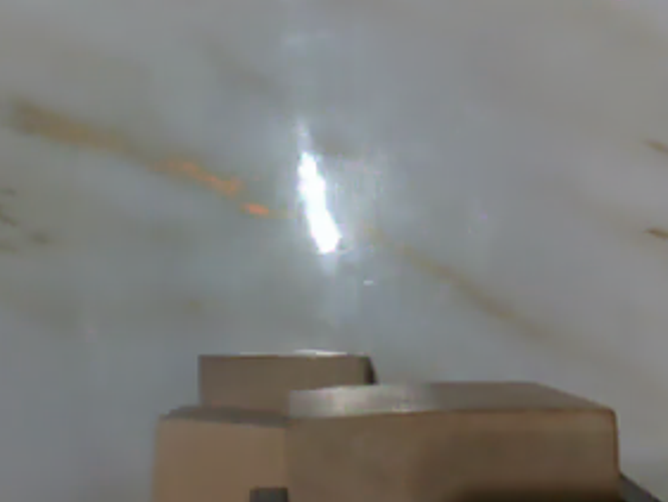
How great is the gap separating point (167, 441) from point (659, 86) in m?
0.24

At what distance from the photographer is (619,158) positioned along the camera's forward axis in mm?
432

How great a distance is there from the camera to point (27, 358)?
43.8 cm

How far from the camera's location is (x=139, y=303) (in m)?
0.44

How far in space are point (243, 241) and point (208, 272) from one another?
1.9 centimetres

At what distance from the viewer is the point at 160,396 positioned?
0.43m

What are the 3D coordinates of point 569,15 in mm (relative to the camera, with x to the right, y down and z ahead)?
(93, -94, 437)

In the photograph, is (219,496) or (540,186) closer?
(219,496)

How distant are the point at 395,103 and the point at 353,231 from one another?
0.06 metres

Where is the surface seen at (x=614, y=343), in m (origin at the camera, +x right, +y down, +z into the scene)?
(0.109, 0.036, 0.428)

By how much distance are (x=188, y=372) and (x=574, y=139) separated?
18.0 cm

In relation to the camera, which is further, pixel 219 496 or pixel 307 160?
pixel 307 160

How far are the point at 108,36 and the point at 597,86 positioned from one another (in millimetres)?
201

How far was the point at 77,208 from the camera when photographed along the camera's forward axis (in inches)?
17.40

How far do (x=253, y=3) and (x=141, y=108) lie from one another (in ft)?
0.21

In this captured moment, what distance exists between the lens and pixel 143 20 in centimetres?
44.7

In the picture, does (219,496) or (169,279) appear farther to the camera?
(169,279)

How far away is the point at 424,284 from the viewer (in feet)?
1.42

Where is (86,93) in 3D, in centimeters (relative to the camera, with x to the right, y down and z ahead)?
(-10.4, -6.6, 44.5)

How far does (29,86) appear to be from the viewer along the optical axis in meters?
0.45

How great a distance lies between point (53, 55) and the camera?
17.62 inches
